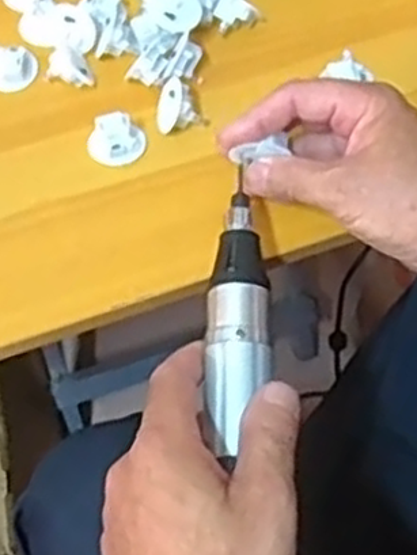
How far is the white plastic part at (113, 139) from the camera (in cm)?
51.5
